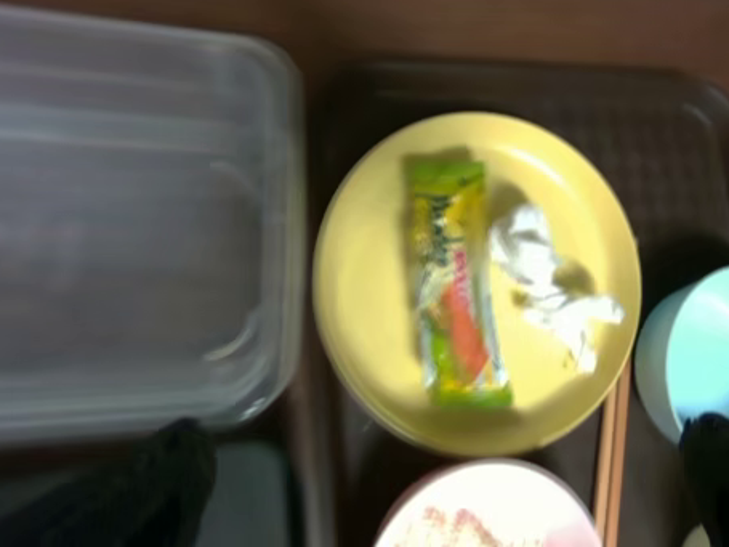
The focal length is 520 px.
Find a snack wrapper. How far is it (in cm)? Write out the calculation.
Position in the image: (463, 369)
Opposite edges: (439, 155), (469, 405)
Apparent span = √((469 − 439)² + (405 − 155)²) = 252 px
Physical span ≈ 13.7 cm
Distance from the camera = focal length × physical span / apparent span = 520 × 13.7 / 252 = 28.3 cm
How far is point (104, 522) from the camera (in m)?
0.067
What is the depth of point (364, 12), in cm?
30.2
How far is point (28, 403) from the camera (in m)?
0.231
